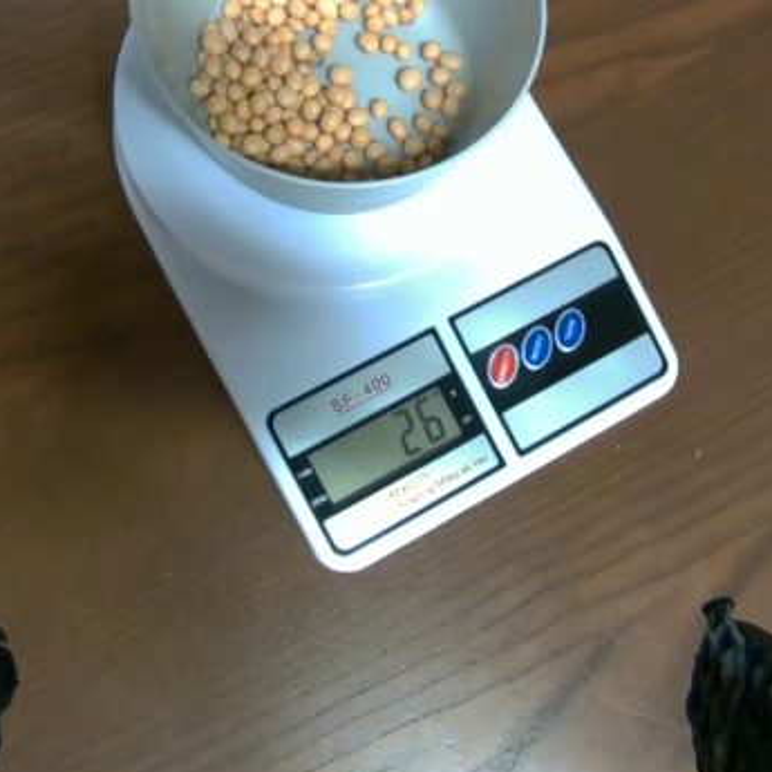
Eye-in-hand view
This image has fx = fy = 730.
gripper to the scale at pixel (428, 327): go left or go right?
Right.
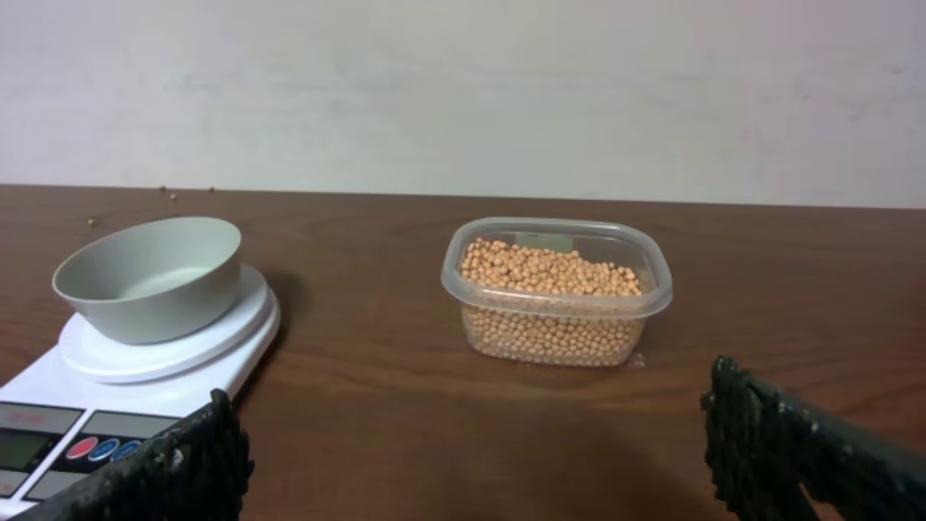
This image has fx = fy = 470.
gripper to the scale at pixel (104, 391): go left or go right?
Left.
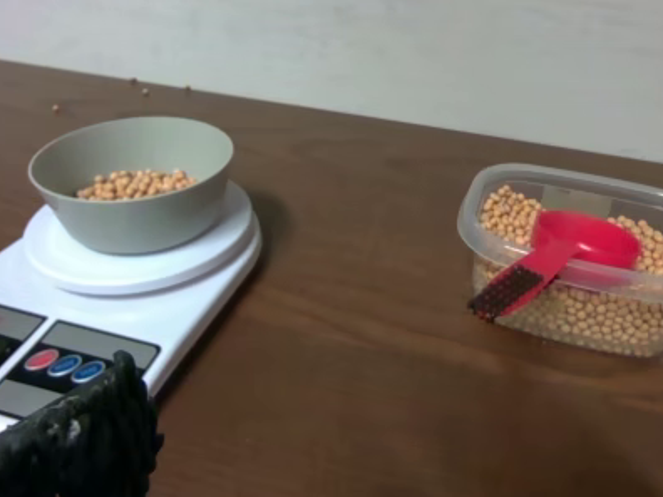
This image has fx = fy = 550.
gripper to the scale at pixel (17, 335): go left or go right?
Left.
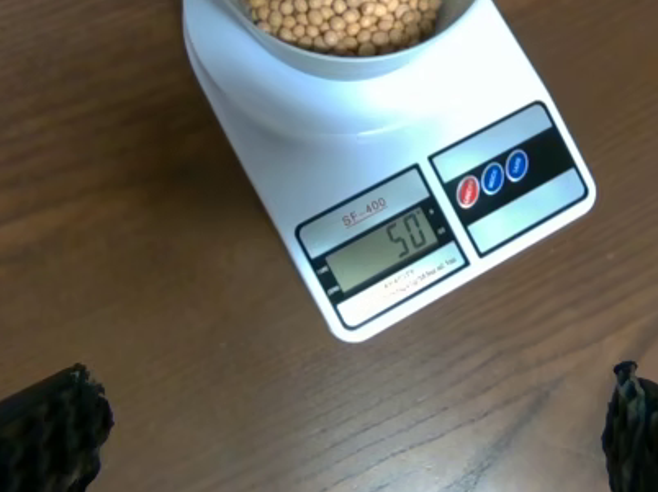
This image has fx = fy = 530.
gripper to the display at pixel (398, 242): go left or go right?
Right.
